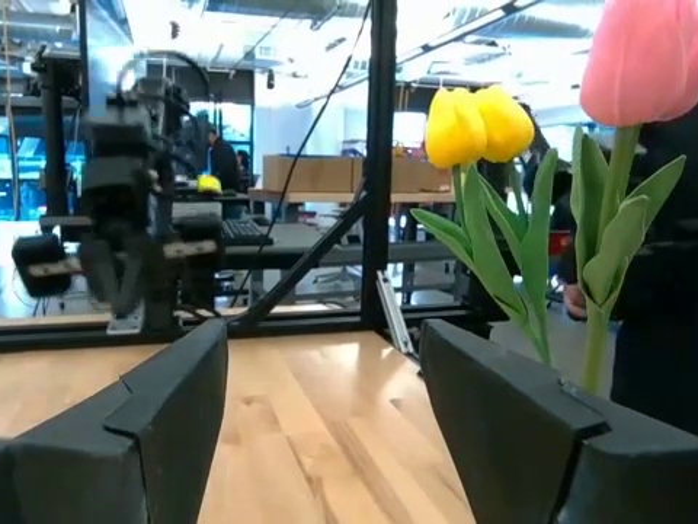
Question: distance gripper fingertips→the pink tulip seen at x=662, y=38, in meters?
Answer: 0.156 m

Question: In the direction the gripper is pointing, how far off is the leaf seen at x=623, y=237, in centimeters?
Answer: 9.5 cm

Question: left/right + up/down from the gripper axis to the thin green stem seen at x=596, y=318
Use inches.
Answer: right 5.7 in; down 1.9 in

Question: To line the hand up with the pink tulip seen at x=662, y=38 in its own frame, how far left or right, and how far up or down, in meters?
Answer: right 0.115 m; up 0.074 m

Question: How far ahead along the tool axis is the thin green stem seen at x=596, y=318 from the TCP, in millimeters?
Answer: 114 mm

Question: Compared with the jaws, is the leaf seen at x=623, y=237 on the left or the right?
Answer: right

